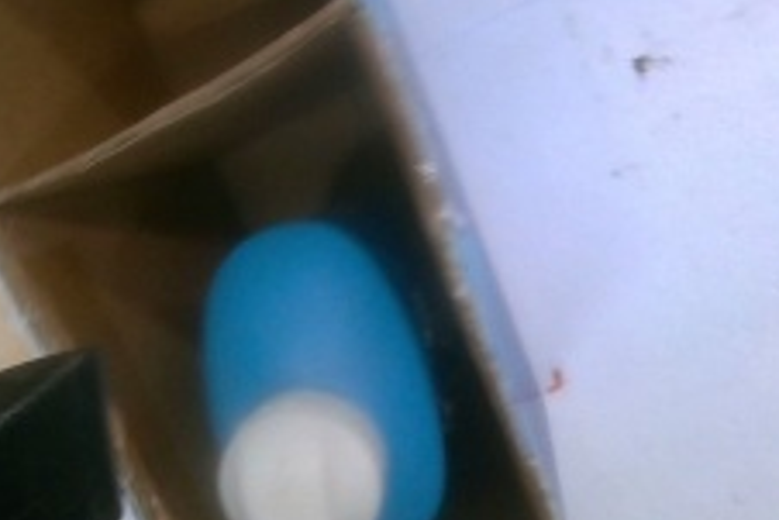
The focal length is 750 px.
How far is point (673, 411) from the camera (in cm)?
33.3
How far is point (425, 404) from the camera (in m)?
0.173
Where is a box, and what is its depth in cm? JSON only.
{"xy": [143, 80], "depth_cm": 28.1}
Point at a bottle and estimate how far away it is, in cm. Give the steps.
Pixel: (315, 366)
Edges: (213, 414), (432, 388)
Span in pixels = sqrt((432 - 213)**2 + (414 - 388)**2) = 221 px
Real span ~ 5.2 cm
Distance from the camera = focal length * real span / span in pixels = 750 * 5.2 / 221 = 17.6 cm
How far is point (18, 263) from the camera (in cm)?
17.1
